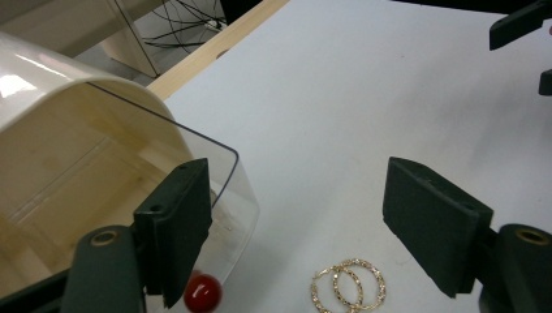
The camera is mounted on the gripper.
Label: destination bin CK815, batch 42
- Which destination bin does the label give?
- Bin CK815
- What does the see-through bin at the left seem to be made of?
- It seems to be made of clear plastic.
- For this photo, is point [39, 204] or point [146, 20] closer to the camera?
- That would be point [39, 204].
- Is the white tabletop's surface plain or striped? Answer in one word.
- Plain
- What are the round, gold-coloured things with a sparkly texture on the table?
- They look like a pair of hoop earrings.
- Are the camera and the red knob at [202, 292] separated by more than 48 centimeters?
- no
